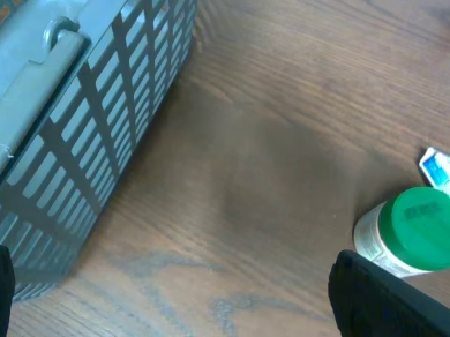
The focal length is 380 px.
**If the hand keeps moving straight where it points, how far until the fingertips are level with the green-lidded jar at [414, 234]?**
About 16.3 centimetres.

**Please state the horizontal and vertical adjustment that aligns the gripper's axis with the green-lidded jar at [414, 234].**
Right by 19.4 centimetres, down by 12.7 centimetres.

